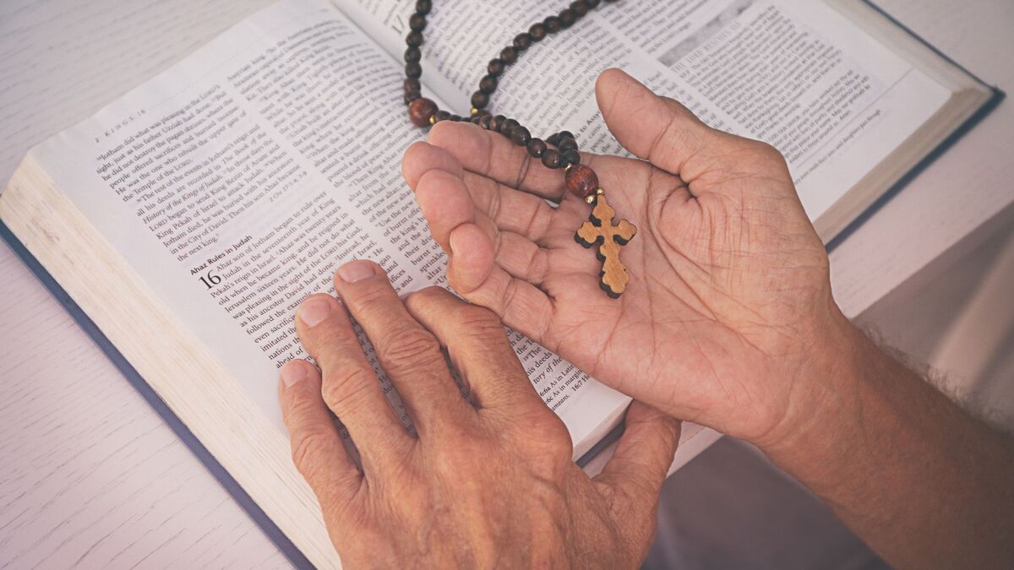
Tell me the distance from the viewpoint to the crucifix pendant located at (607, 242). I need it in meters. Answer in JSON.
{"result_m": 0.294}
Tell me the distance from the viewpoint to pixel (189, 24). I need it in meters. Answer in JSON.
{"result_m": 0.372}
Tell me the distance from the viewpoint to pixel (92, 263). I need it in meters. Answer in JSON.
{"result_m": 0.299}
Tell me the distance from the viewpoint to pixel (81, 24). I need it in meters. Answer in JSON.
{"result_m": 0.367}
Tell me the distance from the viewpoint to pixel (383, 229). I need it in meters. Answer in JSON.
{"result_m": 0.313}
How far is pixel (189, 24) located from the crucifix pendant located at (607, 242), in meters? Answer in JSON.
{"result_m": 0.231}
